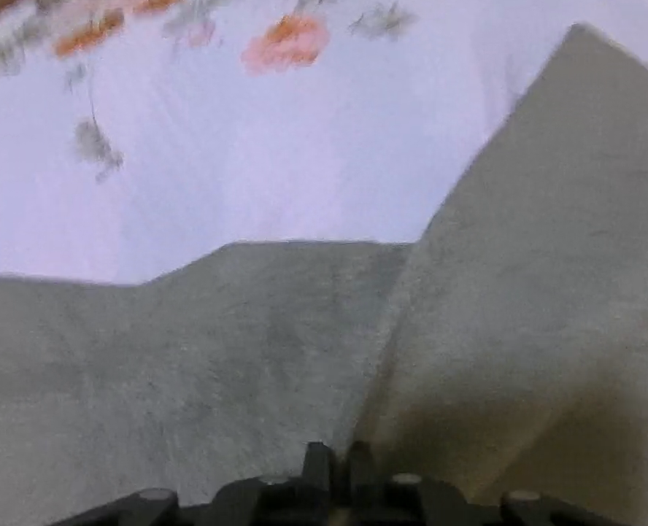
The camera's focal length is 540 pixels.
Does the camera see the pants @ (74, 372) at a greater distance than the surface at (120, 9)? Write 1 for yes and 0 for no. 0
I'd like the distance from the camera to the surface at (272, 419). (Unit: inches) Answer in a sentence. From the viewpoint of this photo, the surface at (272, 419) is 6.7 inches away.
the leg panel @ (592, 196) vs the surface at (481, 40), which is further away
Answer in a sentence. Between the leg panel @ (592, 196) and the surface at (481, 40), the greater distance from the camera belongs to the surface at (481, 40).
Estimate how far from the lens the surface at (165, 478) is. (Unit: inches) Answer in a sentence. The surface at (165, 478) lies at roughly 6.5 inches from the camera.
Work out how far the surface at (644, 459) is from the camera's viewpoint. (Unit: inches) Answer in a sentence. From the lens, the surface at (644, 459) is about 5.8 inches away.
